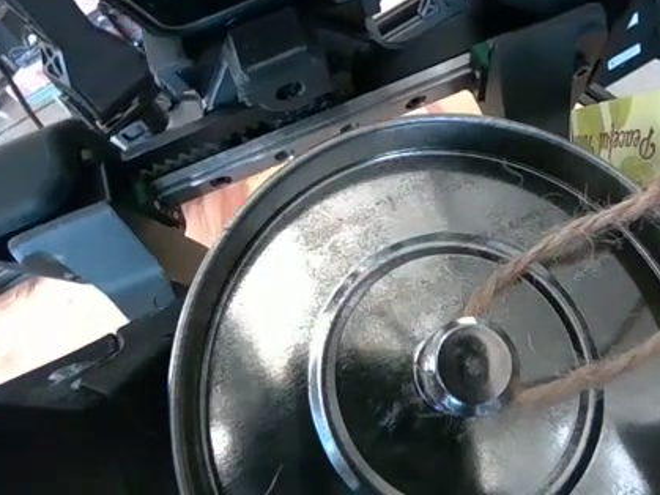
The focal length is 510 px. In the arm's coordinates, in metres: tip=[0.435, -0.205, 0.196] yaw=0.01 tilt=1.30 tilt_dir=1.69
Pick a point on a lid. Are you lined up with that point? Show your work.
Lid: pixel (463, 353)
Where the gripper would land if it went straight down: (434, 305)
Gap right in the picture: about 0.010 m
Gap up in the picture: about -0.033 m
Picture right, in the arm's axes = (cos(yaw), sin(yaw)) = (cos(0.01), sin(0.01)) = (1.000, 0.010)
Picture up, in the arm's axes = (-sin(yaw), cos(yaw)) = (-0.010, 1.000)
Move = gap right * picture right + gap up * picture up = 0.010 * (1.000, 0.010) + (-0.033) * (-0.010, 1.000) = (0.010, -0.033) m
New position = tip + move = (0.435, -0.205) + (0.010, -0.033) = (0.445, -0.238) m
Distance to move = sqrt(0.010^2 + (-0.033)^2) = 0.034 m
Lined up (within 0.02 m)? 0.034 >= 0.02, so no
